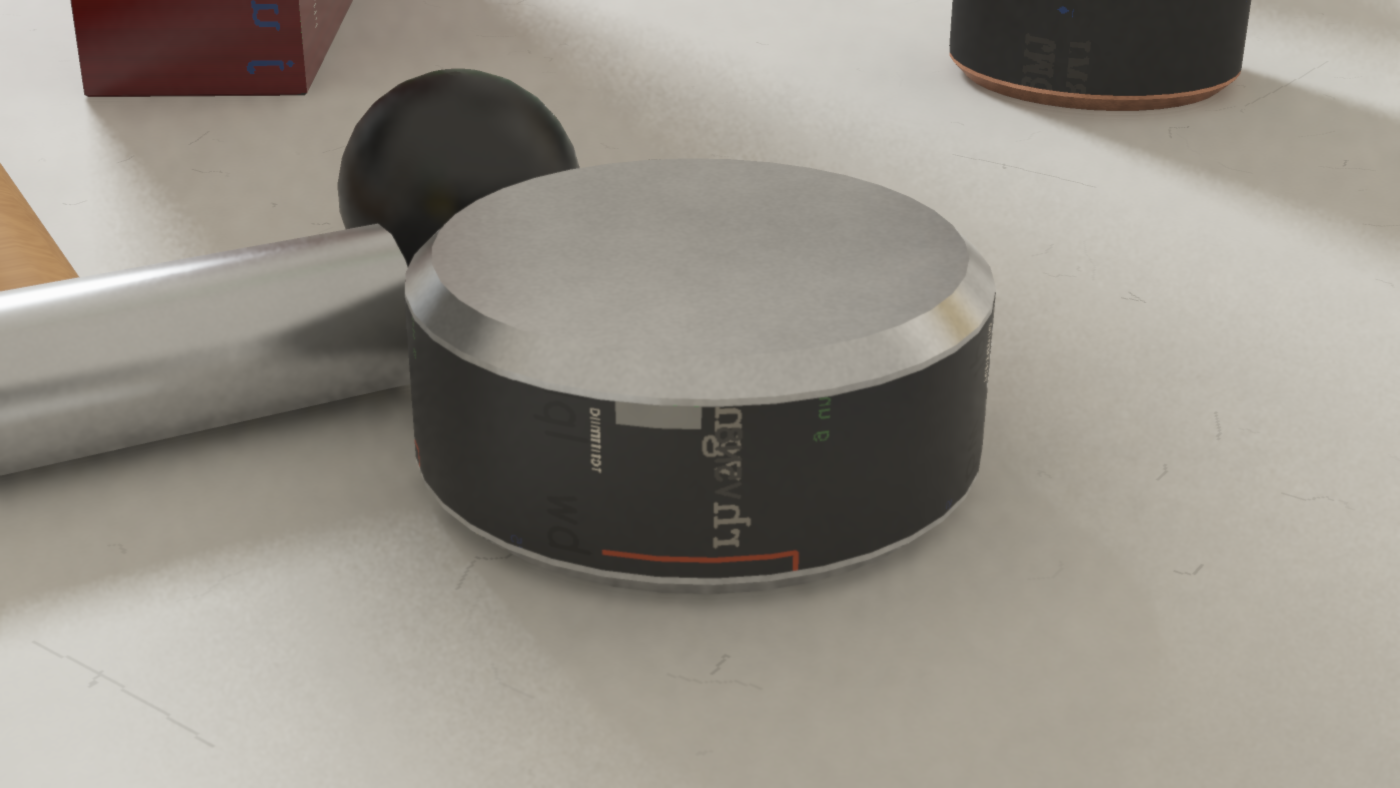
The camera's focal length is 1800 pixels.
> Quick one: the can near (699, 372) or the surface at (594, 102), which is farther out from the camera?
the surface at (594, 102)
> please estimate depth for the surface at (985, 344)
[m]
0.25 meters
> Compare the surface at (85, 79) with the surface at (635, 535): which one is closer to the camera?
the surface at (635, 535)
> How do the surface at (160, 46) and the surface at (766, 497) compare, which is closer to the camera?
the surface at (766, 497)
